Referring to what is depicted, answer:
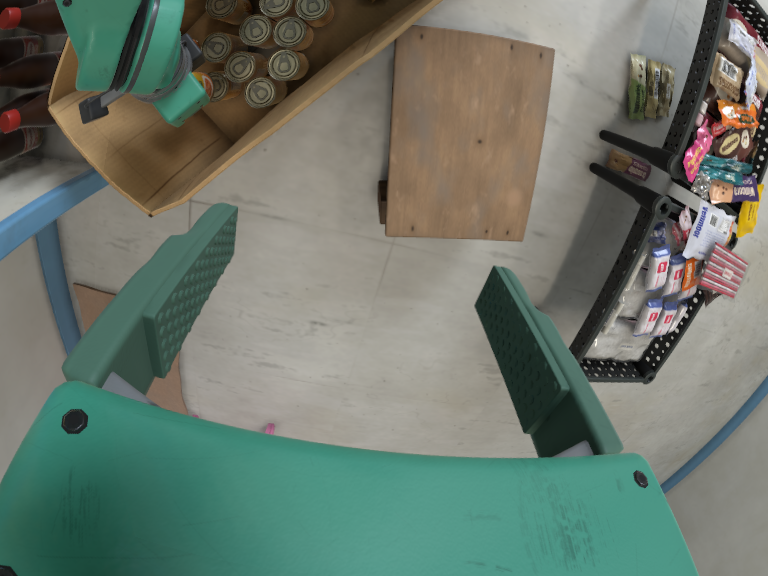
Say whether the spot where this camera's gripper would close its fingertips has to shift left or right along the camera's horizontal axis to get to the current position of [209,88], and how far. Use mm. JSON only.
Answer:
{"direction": "left", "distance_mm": 233}

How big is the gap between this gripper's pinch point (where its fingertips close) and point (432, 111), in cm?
42.7

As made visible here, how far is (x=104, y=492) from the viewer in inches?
1.15

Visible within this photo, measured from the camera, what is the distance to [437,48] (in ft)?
1.432

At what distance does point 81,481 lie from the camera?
2.9 cm

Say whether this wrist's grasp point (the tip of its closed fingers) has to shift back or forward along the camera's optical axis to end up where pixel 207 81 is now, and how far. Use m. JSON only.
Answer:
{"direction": "forward", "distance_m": 0.264}

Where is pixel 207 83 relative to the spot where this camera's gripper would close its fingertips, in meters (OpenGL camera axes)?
(-0.233, 0.268, -0.263)

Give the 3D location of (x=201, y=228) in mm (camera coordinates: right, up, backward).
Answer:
(-59, 19, -108)

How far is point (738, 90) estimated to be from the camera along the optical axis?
0.348 m

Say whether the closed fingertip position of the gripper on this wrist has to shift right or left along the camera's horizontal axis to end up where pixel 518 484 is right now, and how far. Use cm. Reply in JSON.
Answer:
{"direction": "right", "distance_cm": 2.8}

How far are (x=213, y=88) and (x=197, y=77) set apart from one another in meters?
0.045

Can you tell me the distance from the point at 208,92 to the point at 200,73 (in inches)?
1.26

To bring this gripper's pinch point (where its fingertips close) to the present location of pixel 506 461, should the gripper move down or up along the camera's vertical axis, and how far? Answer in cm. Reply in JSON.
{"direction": "down", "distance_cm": 3.9}

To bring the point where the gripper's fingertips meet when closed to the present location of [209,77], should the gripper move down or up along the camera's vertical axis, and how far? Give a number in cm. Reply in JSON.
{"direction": "up", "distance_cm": 28.5}

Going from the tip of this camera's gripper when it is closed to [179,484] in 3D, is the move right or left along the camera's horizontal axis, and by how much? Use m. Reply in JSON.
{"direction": "left", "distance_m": 0.017}

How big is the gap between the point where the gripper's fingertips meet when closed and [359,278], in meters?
0.656

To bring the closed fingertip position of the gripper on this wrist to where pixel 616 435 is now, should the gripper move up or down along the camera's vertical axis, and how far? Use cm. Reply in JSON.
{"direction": "down", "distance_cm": 5.1}

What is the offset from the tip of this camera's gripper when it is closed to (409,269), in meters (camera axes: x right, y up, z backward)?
(0.063, 0.028, -0.648)

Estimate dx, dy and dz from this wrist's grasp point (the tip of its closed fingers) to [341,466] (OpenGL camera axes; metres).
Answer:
(0.002, -0.035, 0.101)

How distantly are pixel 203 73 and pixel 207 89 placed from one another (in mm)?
33
